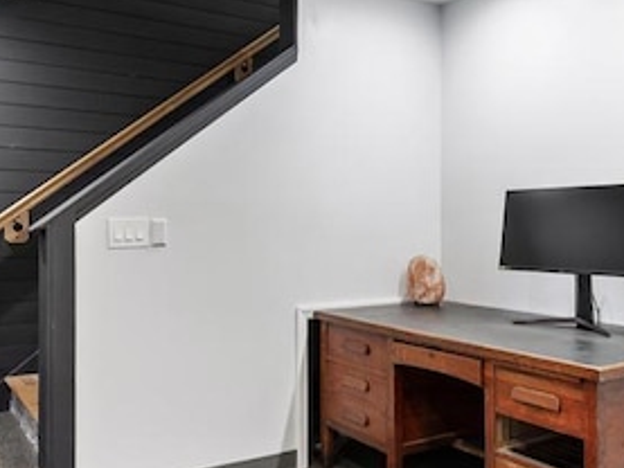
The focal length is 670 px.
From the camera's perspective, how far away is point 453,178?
370 centimetres

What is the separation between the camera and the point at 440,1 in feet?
12.3

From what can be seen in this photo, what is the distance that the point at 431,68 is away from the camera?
374cm

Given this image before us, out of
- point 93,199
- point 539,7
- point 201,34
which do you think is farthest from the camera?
point 201,34

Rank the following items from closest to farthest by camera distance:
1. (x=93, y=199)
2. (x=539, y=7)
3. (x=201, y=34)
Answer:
(x=93, y=199), (x=539, y=7), (x=201, y=34)

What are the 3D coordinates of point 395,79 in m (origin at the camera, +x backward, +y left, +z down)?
(-3.62, -0.44, -0.83)

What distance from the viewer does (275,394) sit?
127 inches

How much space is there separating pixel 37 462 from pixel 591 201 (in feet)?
8.25

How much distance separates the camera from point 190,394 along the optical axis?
9.83ft

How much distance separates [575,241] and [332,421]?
1.40 m

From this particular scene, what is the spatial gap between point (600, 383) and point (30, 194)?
2.86 metres

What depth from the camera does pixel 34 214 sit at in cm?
362

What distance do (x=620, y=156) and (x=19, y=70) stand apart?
3032 mm

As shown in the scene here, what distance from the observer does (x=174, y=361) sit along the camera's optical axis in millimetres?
2959

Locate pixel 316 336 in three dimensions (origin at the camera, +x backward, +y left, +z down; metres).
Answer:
(-3.37, -0.02, 0.51)

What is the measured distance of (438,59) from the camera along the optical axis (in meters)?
3.77

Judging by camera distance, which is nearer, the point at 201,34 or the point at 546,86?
the point at 546,86

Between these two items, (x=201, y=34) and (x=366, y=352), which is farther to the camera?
(x=201, y=34)

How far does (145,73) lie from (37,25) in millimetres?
633

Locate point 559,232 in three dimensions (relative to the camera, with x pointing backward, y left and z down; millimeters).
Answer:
(-2824, -1024, -8)

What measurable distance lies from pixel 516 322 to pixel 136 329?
1626 millimetres

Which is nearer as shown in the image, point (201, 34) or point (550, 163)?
point (550, 163)

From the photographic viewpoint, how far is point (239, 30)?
425 cm
